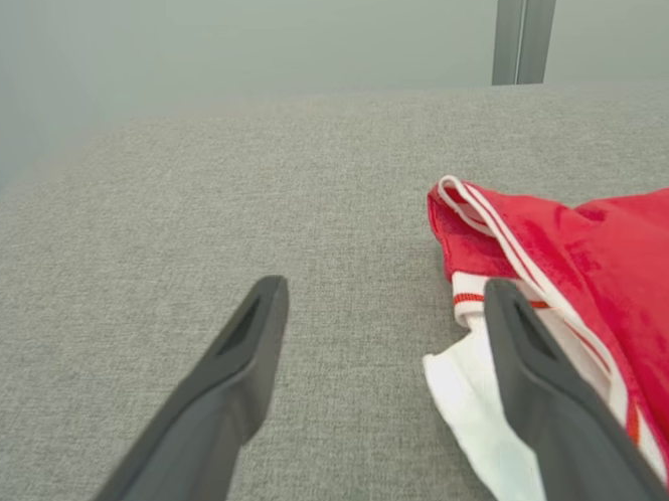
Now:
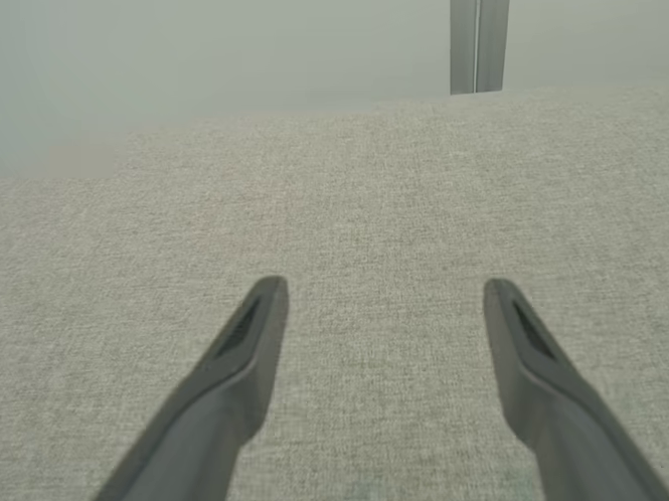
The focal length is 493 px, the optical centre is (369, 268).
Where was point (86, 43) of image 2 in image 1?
[146, 24]
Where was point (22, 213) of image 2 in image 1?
[109, 173]
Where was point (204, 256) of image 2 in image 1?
[284, 214]
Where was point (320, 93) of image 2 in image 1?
[365, 81]
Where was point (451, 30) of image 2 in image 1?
[497, 25]
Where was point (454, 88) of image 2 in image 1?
[495, 79]
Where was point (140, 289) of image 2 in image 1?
[229, 239]
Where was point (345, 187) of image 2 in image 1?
[409, 161]
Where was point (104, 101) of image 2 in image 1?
[159, 80]
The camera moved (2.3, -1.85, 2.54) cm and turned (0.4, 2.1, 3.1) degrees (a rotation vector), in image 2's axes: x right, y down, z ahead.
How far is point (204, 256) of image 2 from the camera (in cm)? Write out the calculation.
Match in image 1: (284, 214)
Lens distortion: small
Without the rotation = (284, 214) rotated by (-0.4, -2.1, -3.1) degrees = (263, 222)
Shift in x = 263 - 204 = 59 px
Pixels from centre = 263 - 369 = -106 px
Depth = (focal length * move right - pixels from centre * move ahead) / shift = (493 * 2.3 - (-106) * 2.54) / 59 = (1133.9 - (-269.24)) / 59 = 1403.14 / 59 = 23.8 cm
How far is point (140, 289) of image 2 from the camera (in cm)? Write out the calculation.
Match in image 1: (229, 239)
Lens distortion: small
Without the rotation = (229, 239) rotated by (-0.4, -2.1, -3.1) degrees = (208, 250)
Shift in x = 208 - 140 = 68 px
Pixels from centre = 208 - 369 = -161 px
Depth = (focal length * move right - pixels from centre * move ahead) / shift = (493 * 2.3 - (-161) * 2.54) / 68 = (1133.9 - (-408.94)) / 68 = 1542.84 / 68 = 22.7 cm
